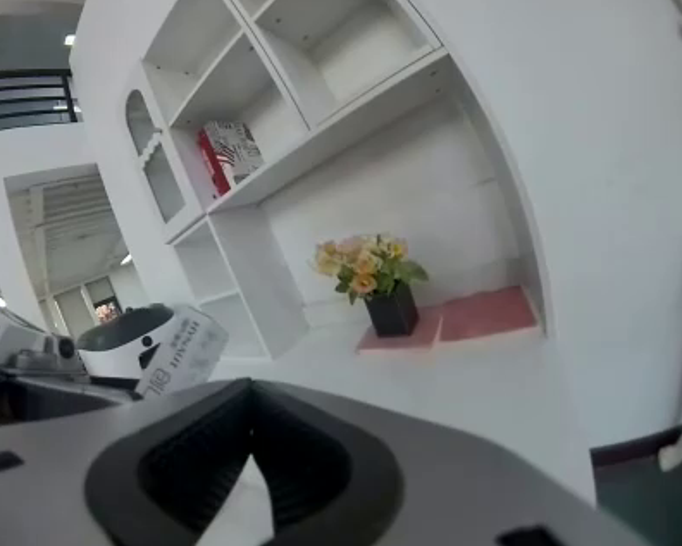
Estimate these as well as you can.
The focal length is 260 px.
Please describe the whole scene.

The view is tilted and shows a white wall with built-in white shelves, most of them empty. Flowers stand in a niche with flat reddish items, and a red, black and white book or box sits on a shelf above. Dark and white equipment and a white item with printed lettering are on the left.

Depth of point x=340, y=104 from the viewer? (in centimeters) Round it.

~44 cm.

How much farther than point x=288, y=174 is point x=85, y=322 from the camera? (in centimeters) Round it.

~364 cm.

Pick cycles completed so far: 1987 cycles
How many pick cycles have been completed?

1987 cycles have been completed so far.

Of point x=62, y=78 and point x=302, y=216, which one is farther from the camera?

Point x=62, y=78.

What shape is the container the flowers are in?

It is boxy, with flat sides.

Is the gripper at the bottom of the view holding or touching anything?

A white, pointed piece of something shows in the gripper's dark opening, but it isn't clear whether it is being held.

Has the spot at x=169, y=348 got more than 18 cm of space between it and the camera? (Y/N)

N.

